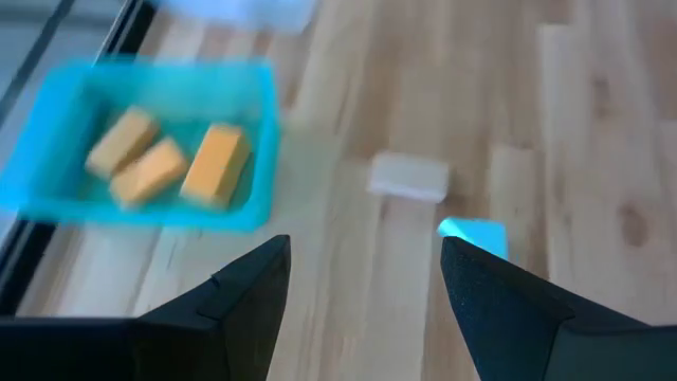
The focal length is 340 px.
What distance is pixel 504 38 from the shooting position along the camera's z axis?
13.19 inches

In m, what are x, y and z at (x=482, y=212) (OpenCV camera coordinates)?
(0.114, 0.015, 0.275)

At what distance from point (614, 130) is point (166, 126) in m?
0.40

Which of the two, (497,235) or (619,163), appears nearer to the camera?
(497,235)

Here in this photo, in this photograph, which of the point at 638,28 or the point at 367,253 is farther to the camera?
the point at 638,28

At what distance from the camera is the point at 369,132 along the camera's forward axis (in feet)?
1.01

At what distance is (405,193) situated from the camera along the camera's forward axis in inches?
11.17

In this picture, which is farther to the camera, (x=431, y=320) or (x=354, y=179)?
(x=354, y=179)

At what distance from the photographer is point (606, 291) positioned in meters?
0.25

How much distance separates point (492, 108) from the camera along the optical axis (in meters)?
0.31

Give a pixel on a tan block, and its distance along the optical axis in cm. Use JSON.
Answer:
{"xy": [216, 167], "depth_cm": 27.0}

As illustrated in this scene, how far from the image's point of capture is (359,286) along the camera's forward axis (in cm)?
26.1

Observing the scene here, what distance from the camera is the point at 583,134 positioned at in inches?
11.54

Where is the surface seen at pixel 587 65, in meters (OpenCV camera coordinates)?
(0.231, -0.121, 0.318)

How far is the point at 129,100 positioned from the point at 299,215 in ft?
0.64

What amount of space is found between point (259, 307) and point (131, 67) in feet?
0.95

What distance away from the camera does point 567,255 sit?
259 millimetres

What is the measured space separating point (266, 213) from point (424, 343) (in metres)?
0.15
